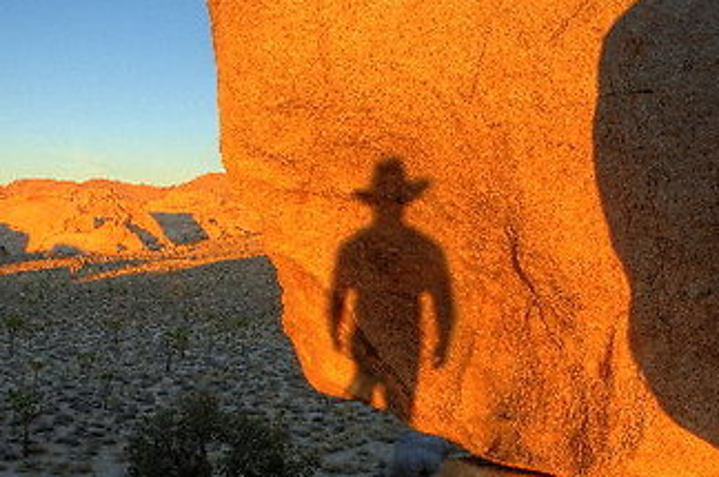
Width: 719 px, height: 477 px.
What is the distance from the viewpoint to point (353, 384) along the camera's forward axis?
271 inches

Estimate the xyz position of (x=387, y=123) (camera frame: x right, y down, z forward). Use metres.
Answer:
(0.20, -0.79, 5.45)

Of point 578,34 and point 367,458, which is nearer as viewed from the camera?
point 578,34

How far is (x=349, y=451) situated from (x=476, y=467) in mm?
6070

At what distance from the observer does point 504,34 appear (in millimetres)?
5015

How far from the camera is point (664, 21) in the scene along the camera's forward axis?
4709 millimetres

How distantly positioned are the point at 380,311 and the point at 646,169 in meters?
2.52

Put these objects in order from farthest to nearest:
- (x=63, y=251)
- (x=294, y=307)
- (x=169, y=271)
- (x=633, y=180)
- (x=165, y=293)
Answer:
(x=63, y=251) > (x=169, y=271) > (x=165, y=293) > (x=294, y=307) > (x=633, y=180)

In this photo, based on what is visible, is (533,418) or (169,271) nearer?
(533,418)

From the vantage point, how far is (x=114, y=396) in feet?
46.7

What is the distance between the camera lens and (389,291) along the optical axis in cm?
617

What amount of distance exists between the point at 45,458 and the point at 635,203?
9177 mm

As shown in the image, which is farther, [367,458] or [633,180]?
[367,458]

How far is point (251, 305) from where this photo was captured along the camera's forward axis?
25.5 meters

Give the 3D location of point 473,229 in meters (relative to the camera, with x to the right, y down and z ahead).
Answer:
(0.79, -0.06, 5.42)

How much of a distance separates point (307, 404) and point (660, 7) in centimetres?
1091

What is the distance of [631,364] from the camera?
4.64 metres

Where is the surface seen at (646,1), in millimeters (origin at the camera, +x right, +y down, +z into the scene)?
(1766, -1455, 4817)

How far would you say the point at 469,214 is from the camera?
17.7 ft

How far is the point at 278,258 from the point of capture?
21.9 feet

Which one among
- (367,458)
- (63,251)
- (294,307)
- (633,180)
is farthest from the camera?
(63,251)

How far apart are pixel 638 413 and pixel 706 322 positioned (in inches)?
26.6

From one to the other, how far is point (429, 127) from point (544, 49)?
90 cm
